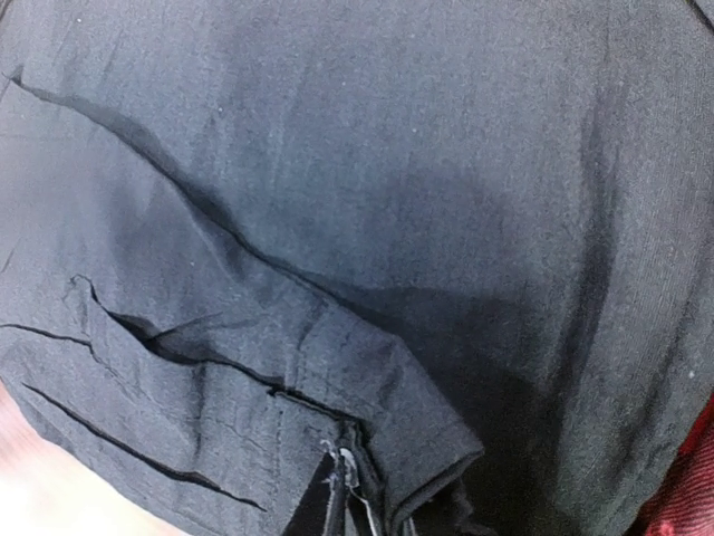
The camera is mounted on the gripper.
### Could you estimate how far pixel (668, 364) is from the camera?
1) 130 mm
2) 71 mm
2)

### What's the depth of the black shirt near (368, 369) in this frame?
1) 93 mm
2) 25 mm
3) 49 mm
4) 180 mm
1)

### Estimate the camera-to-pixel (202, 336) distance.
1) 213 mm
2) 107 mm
2)

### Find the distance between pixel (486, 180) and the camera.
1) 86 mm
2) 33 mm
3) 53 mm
1)

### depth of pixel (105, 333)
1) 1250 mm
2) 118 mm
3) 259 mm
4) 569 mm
2)

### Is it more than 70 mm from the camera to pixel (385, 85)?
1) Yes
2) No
1)

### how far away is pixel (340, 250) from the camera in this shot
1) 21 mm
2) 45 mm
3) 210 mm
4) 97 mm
4)

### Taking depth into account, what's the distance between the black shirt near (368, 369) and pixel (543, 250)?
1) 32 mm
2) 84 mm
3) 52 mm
3)

